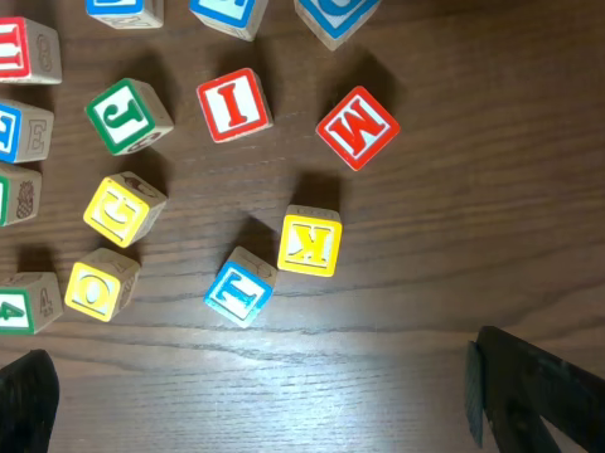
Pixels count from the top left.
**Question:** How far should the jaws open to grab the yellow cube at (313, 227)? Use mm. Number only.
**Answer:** 30

